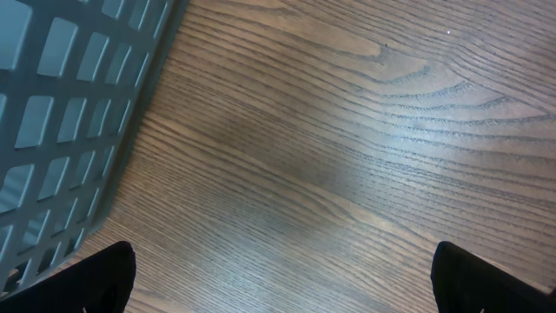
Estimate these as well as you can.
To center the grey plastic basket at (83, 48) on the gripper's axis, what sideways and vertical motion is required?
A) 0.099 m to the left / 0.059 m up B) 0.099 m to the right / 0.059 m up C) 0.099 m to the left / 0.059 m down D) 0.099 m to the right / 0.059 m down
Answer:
A) 0.099 m to the left / 0.059 m up
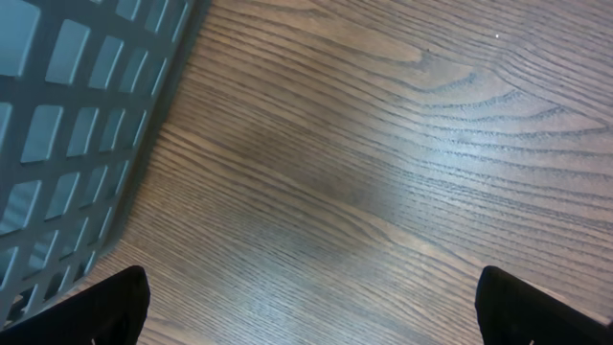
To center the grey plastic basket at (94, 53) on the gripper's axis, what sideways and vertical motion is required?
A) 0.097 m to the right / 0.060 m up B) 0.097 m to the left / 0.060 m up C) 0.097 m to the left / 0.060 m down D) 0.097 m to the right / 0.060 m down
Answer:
B) 0.097 m to the left / 0.060 m up
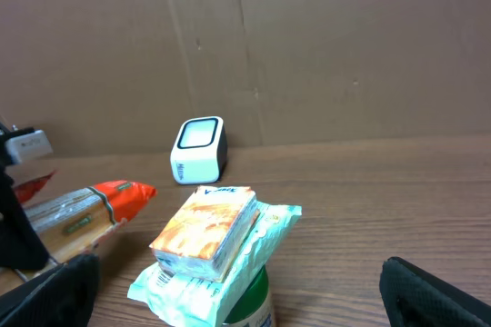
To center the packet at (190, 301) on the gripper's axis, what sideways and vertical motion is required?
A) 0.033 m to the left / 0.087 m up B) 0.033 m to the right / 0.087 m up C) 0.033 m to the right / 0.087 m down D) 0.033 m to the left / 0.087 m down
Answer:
D) 0.033 m to the left / 0.087 m down
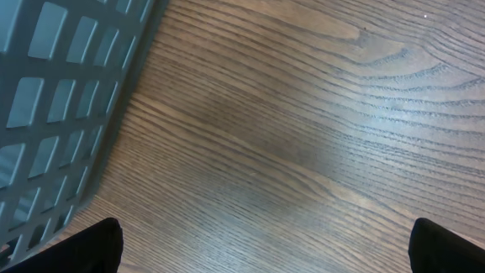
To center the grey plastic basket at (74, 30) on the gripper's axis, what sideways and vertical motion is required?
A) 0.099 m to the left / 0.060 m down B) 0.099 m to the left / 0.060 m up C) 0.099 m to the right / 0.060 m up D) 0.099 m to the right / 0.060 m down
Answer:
B) 0.099 m to the left / 0.060 m up
